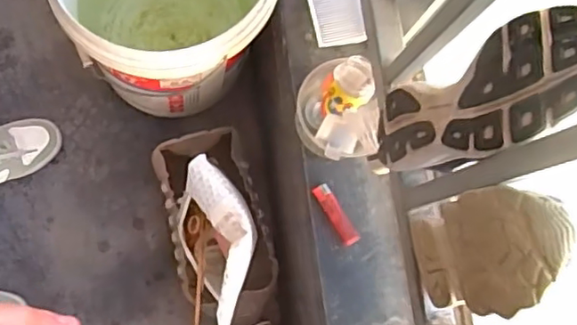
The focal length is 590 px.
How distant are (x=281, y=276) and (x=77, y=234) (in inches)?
13.95

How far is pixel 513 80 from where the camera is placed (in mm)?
452

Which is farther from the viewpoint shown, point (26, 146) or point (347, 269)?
point (26, 146)

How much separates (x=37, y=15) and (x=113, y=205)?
1.239 ft

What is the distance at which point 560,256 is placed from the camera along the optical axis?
0.428m

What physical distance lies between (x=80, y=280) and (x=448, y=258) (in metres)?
0.654

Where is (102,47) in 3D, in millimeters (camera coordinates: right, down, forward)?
(-226, -140, 689)

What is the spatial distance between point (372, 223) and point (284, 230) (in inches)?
5.87

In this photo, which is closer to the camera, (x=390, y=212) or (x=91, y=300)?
(x=390, y=212)

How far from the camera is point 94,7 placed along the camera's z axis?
37.49 inches

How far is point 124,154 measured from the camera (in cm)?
99.5

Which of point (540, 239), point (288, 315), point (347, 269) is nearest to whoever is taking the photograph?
point (540, 239)

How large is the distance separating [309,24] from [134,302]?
52.9cm

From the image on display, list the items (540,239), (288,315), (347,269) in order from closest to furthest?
(540,239), (347,269), (288,315)

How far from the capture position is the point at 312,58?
2.579 ft

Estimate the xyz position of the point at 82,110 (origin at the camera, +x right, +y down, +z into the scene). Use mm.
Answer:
(-368, -92, 1005)

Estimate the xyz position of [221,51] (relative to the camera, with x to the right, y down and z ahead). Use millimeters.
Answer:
(-85, -138, 722)

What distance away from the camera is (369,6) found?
68.8 centimetres

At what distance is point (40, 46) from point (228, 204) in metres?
0.528

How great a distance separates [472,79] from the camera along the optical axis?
1.589 feet

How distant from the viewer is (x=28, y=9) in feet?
3.316

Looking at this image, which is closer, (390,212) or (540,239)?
(540,239)

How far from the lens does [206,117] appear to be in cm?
100.9
